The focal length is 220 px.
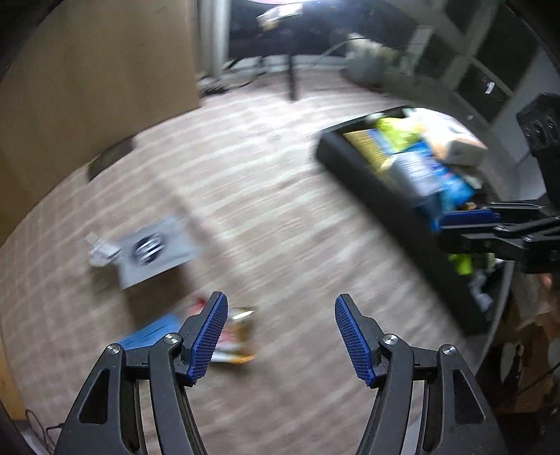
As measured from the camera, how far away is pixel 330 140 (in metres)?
0.256

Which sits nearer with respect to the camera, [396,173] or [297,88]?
[396,173]

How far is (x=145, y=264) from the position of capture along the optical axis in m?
0.176

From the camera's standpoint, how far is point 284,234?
237 mm

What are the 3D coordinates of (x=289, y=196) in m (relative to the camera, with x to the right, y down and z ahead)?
(0.014, -0.050, 0.260)

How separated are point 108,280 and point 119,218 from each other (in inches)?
3.15

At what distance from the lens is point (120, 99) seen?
0.729 ft

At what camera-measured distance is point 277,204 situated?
25.2cm

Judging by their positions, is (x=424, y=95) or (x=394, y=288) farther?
(x=424, y=95)

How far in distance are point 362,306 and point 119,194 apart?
0.337 m

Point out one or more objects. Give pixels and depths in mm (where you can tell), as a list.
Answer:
- colourful snack packet (235, 336): 179 mm
- potted plant (375, 67): 399 mm
- dark stand leg (292, 81): 352 mm
- dark coil (154, 249): 189 mm
- blue card (147, 334): 165 mm
- large beige panel (105, 70)

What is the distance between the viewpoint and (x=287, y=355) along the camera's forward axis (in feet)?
0.601

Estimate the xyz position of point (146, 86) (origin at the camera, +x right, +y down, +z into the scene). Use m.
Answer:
(-0.212, -0.242, 0.235)

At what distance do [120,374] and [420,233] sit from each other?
0.946ft

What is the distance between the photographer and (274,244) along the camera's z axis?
23.0cm

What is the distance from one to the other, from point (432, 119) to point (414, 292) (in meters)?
0.270

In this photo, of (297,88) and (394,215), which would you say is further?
(297,88)

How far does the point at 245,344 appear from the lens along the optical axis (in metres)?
0.180
